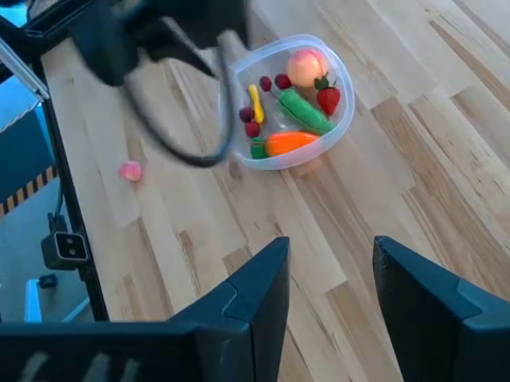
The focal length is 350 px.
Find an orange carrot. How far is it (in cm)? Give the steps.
Location: (286, 141)
Endpoints: (265, 147), (309, 133)
Size in the image = sqrt((309 - 265)^2 + (147 - 133)^2) = 46 px
Real size: about 5.9 cm
Depth = focal length * real size / size in the image = 350 * 5.9 / 46 = 44.9 cm
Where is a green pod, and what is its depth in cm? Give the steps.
Location: (298, 107)
Endpoints: (280, 93), (326, 132)
Size in the image = sqrt((326 - 280)^2 + (132 - 93)^2) = 60 px
Real size: about 8.0 cm
Depth = focal length * real size / size in the image = 350 * 8.0 / 60 = 46.7 cm
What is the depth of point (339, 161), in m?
0.452
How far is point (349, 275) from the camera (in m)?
0.409
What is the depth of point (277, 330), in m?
0.083
